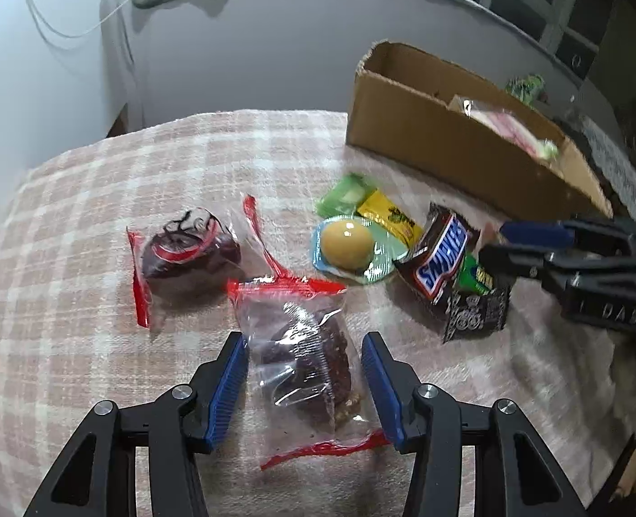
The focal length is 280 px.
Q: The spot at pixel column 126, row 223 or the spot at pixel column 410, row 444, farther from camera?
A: spot at pixel column 126, row 223
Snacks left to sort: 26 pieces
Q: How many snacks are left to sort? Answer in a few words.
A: 26 pieces
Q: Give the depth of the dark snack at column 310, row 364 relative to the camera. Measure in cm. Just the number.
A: 10.6
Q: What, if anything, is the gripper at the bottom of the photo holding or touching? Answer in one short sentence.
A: Its jaws are on either side of a clear packet with red ends, though a firm grip isn't evident.
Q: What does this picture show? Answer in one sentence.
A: Robot gripper jaws reach over a plaid cloth where several wrapped snacks lie near an open cardboard box.
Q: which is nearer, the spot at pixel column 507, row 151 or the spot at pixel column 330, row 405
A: spot at pixel column 330, row 405
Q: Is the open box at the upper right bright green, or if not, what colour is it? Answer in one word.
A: Brown
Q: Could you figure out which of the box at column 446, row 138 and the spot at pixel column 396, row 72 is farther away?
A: spot at pixel column 396, row 72
